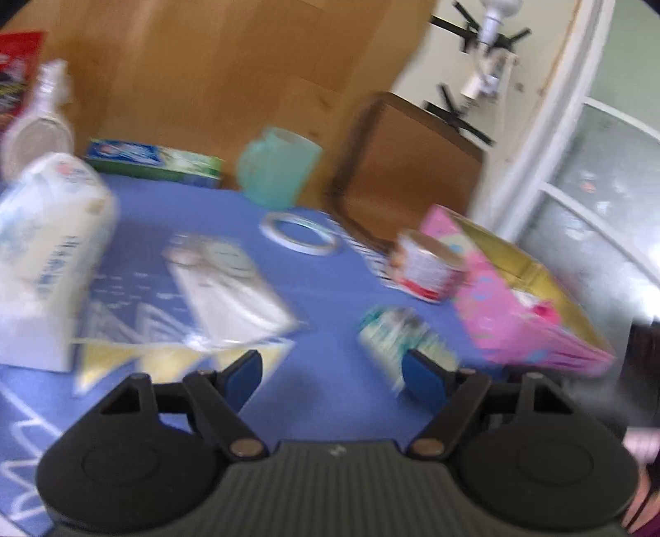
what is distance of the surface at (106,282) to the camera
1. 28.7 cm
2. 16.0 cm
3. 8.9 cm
2
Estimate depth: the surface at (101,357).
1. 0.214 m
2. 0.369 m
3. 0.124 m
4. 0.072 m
3
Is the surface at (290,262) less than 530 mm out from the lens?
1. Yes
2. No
1
